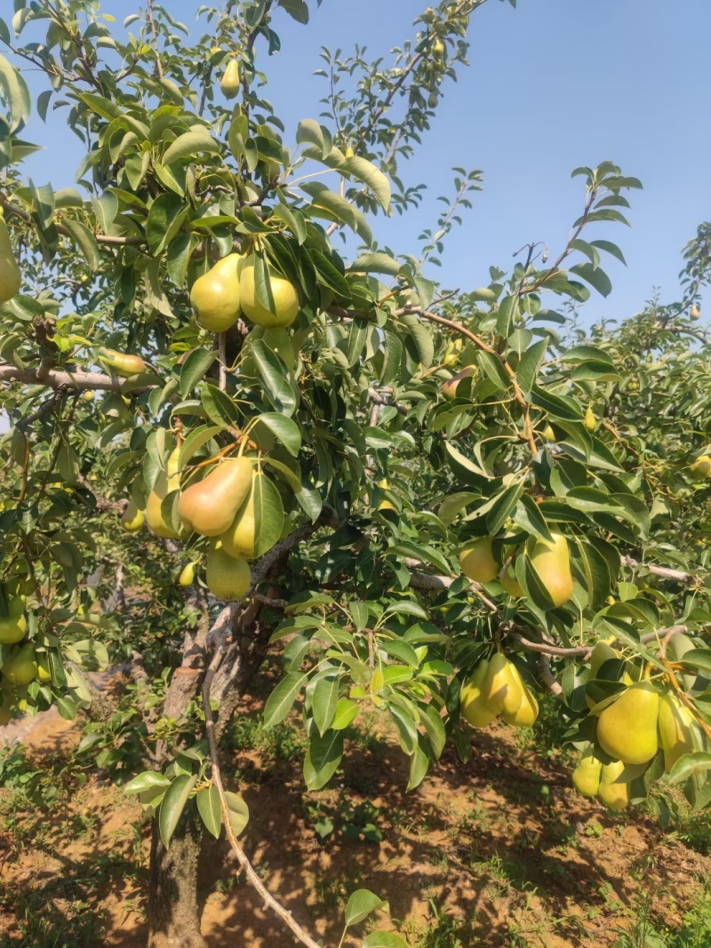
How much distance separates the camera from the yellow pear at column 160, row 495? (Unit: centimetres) Around 77.7 cm.
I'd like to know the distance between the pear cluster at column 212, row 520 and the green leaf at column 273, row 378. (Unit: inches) Around 6.4 in.
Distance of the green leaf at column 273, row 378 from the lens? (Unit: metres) Around 0.667 m.
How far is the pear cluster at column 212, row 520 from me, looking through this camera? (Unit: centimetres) Around 63.3 cm.
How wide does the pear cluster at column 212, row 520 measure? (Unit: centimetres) Around 15.5 cm.
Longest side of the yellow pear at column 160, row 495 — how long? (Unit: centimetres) Around 11.5 cm.
